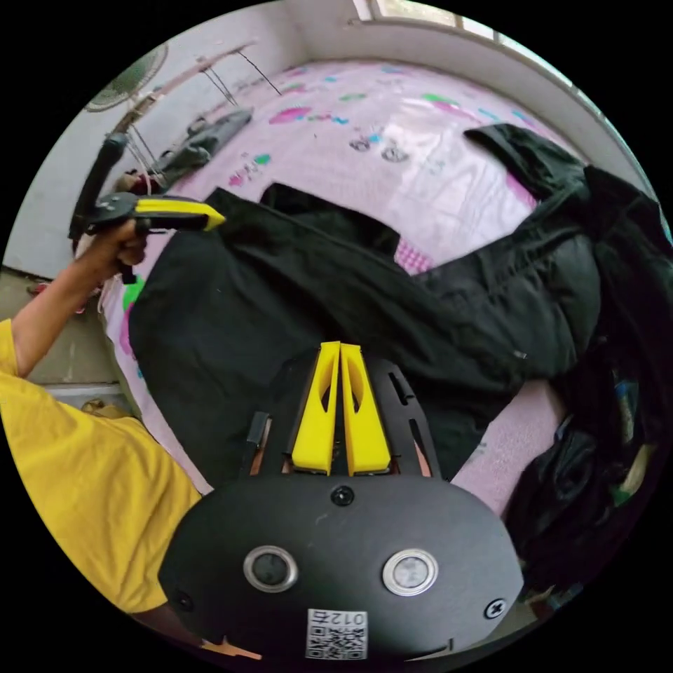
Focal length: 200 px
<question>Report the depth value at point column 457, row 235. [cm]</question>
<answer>28.9</answer>
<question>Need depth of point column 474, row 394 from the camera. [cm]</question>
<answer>21.5</answer>
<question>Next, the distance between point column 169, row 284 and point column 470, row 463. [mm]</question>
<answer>682</answer>
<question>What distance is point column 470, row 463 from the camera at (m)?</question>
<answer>0.246</answer>
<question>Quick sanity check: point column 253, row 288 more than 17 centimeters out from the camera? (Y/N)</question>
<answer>Y</answer>
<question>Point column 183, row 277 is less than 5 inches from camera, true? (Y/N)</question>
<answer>N</answer>
